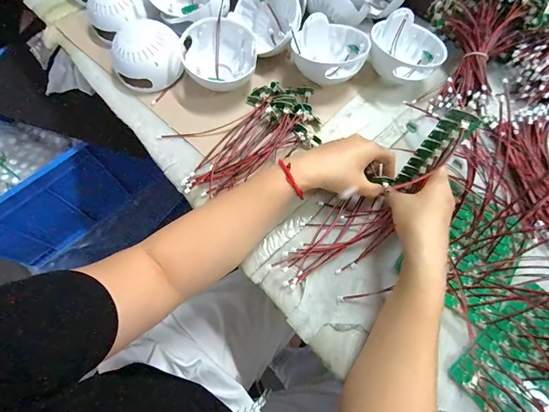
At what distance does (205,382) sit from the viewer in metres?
0.514

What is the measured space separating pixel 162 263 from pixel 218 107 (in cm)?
25.6

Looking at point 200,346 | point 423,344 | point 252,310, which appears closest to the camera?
point 423,344

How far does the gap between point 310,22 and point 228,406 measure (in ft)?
2.030

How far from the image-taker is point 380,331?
341mm

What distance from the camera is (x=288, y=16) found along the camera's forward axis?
51.1 centimetres

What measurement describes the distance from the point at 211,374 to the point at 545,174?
575 millimetres

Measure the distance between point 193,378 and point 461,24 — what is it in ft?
2.346

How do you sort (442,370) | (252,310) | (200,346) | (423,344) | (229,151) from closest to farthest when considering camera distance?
1. (423,344)
2. (442,370)
3. (229,151)
4. (200,346)
5. (252,310)

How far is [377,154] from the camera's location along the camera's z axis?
0.407 m

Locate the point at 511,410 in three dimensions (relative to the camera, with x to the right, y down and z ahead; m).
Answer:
(0.256, 0.221, 0.348)

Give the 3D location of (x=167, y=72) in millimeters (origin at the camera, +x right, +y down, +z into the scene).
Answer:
(-161, -201, 477)

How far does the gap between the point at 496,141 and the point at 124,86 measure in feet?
1.894

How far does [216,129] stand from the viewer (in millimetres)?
476

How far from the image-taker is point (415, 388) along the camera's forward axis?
30.1 cm

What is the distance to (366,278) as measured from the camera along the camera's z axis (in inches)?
16.04

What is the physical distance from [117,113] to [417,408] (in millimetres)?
529

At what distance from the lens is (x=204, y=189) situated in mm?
438

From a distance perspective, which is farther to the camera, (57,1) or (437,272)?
(57,1)

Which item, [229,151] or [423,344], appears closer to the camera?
[423,344]

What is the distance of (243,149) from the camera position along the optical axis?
46.0 cm

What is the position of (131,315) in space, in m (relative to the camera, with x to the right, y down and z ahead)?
(-0.149, 0.114, 0.336)
